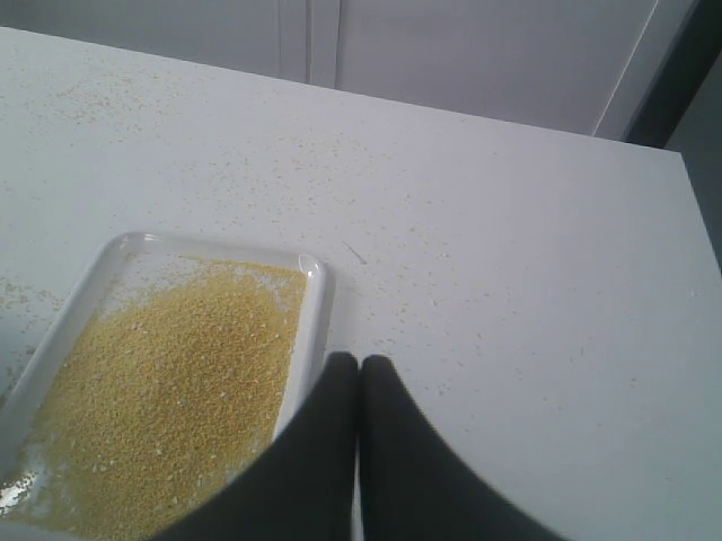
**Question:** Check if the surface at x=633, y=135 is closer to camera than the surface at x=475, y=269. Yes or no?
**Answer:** No

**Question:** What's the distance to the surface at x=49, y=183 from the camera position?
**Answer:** ~54.9 cm

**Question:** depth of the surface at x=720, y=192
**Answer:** ~81.7 cm

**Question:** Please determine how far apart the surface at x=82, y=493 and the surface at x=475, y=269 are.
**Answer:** ~34.7 cm

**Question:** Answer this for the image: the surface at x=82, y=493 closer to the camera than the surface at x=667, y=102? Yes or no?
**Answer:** Yes

